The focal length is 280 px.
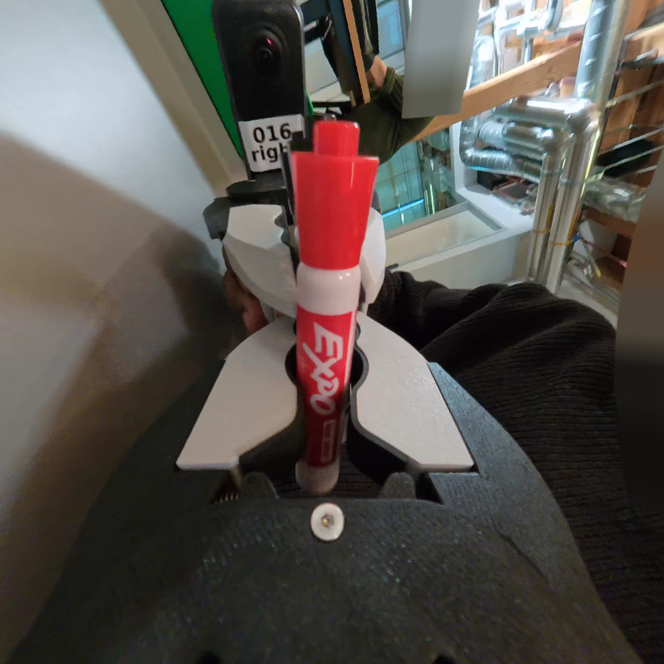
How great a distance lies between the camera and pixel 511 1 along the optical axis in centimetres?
278.6

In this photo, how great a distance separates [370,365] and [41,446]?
0.102 m

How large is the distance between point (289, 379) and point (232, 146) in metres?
0.361

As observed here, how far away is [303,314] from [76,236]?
10.9 cm

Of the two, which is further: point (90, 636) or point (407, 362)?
point (407, 362)

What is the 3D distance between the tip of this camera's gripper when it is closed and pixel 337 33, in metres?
1.740

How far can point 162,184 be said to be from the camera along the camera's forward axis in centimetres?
17.9

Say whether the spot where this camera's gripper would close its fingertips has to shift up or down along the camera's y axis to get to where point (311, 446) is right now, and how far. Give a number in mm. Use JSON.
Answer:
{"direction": "down", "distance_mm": 49}

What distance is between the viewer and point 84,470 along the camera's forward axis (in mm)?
91

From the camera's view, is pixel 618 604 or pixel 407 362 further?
pixel 618 604

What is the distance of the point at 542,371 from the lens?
27.9 centimetres

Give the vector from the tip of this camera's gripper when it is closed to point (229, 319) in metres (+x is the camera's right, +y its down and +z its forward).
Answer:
(-0.075, 0.000, 0.062)

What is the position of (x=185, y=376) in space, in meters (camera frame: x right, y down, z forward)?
(-0.077, 0.023, 0.147)

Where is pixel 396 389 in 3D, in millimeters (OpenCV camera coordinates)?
(19, 17, 83)

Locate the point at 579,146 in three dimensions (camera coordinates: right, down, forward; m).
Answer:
(1.791, -1.346, 2.017)

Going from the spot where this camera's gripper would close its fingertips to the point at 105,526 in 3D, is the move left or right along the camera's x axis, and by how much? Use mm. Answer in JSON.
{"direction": "left", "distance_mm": 41}

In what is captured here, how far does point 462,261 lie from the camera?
3.109 m

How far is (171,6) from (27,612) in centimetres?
43.1

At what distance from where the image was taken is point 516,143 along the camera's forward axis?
2.635 m

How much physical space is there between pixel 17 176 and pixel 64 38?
10.0 centimetres

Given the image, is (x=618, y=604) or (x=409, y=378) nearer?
(x=409, y=378)

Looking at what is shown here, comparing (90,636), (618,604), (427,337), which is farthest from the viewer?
(427,337)

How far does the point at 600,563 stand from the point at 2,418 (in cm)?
30.9

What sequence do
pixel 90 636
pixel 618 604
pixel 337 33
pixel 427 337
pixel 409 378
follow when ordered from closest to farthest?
pixel 90 636 < pixel 409 378 < pixel 618 604 < pixel 427 337 < pixel 337 33

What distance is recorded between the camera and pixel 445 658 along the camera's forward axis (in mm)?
37

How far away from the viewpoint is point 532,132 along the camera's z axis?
2.406 meters

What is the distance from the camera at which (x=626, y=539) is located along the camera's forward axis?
18.4cm
